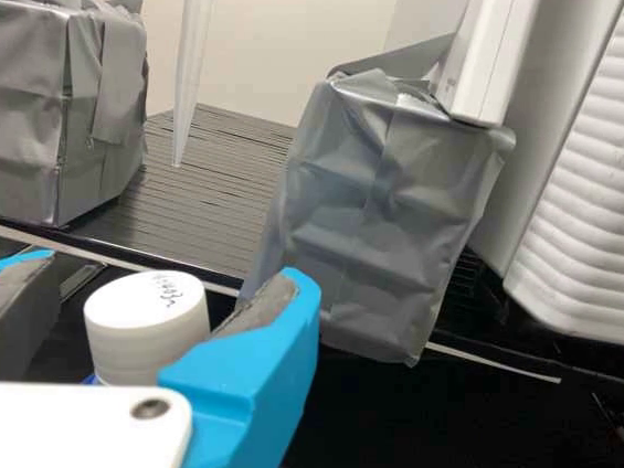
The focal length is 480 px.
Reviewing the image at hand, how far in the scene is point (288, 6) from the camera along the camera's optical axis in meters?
0.718

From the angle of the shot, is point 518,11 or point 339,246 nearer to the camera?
point 518,11

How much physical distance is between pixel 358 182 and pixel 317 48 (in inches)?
22.78

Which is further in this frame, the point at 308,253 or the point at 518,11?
the point at 308,253

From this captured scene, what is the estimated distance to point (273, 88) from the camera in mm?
762

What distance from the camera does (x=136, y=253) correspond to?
27.4cm

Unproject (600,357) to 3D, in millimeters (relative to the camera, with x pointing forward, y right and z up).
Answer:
(278, 163, -70)

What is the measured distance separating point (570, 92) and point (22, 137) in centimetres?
26.4

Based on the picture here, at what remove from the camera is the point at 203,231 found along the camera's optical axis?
32.0cm

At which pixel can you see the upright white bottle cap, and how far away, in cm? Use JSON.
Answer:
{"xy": [149, 320], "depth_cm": 15.2}

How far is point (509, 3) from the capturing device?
183 millimetres

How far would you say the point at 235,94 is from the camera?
0.776 metres

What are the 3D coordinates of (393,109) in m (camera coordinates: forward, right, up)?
(0.199, 0.034, 0.051)

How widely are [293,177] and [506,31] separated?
101 millimetres

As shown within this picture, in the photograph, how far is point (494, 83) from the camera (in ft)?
0.611

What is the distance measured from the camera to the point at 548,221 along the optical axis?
211 millimetres

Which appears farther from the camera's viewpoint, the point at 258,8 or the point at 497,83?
the point at 258,8

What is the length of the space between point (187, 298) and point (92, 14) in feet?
0.596
